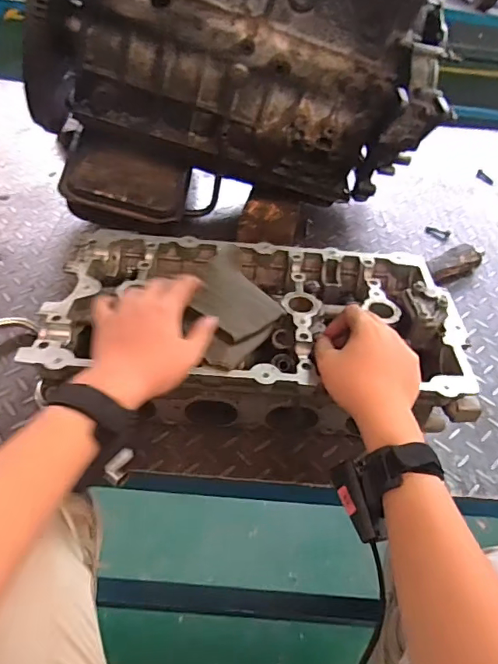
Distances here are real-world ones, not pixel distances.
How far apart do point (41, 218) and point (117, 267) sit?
312 mm

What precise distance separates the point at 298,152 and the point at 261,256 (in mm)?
253

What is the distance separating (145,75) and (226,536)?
94.3 centimetres

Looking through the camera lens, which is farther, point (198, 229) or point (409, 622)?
point (198, 229)

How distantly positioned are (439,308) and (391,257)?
11.0 cm

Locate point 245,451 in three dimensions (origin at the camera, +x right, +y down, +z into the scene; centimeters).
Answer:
(-0.4, 13.9, 56.5)

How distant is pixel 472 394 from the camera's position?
1.543 feet

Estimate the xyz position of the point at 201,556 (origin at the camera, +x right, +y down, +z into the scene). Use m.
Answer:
(-0.106, 0.506, 1.096)

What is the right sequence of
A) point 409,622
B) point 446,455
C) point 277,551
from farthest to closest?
point 277,551 > point 446,455 > point 409,622

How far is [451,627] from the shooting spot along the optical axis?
0.329 m

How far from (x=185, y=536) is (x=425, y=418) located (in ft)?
2.482

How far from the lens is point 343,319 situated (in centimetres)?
48.6

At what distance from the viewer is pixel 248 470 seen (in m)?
0.541

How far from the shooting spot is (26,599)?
38.7 cm

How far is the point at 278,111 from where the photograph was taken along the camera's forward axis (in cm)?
74.4

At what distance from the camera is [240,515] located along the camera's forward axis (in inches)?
44.78

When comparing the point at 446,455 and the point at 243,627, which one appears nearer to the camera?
the point at 446,455

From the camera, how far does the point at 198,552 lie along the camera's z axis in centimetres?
109.9

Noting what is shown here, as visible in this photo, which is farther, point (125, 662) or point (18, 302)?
point (125, 662)

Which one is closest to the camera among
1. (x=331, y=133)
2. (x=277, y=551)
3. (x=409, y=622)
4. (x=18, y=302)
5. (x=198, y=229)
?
(x=409, y=622)

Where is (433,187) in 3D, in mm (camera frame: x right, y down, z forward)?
(377, -295, 993)

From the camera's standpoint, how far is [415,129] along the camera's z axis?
702 millimetres

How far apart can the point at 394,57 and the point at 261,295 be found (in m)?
0.427
